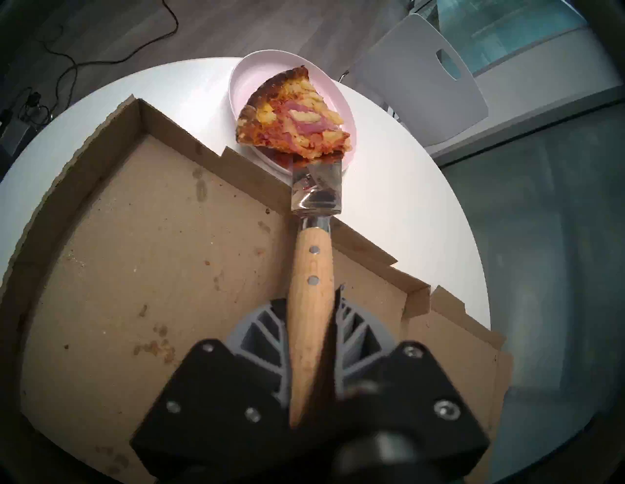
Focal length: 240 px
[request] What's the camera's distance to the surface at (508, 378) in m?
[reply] 0.487
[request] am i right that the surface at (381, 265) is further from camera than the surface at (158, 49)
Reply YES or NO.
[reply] NO
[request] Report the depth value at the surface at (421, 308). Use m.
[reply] 0.324
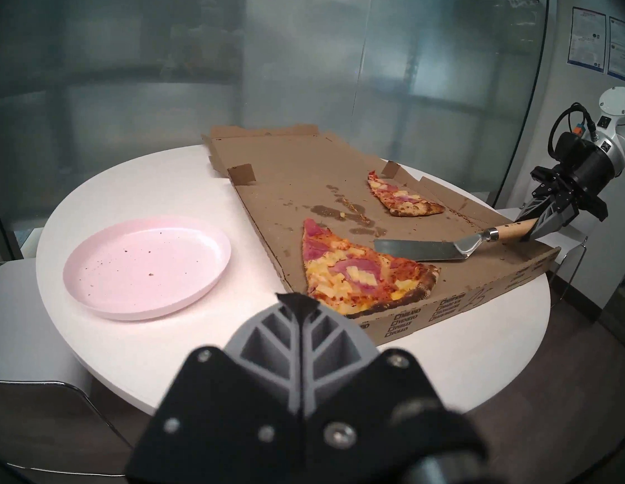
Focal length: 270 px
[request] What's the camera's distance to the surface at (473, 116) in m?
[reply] 1.315
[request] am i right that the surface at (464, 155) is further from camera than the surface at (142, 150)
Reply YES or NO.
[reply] YES
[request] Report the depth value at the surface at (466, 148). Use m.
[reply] 1.416
